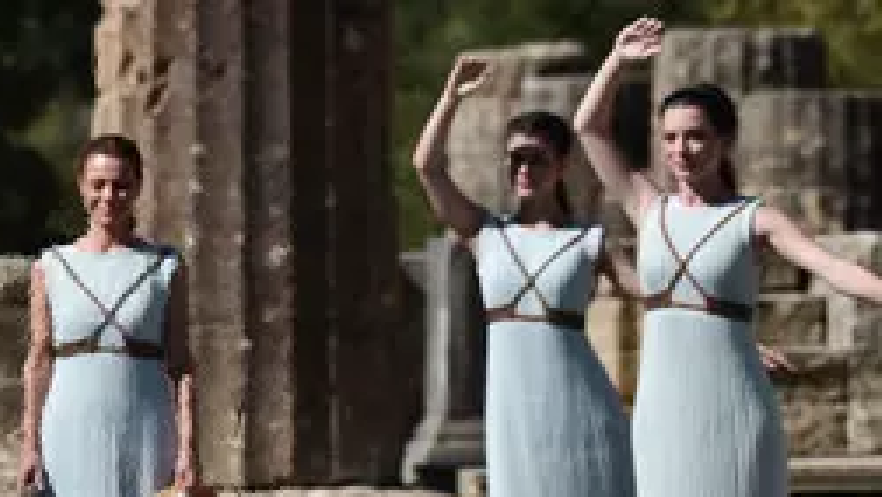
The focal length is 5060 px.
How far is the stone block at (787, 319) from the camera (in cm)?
2387.5
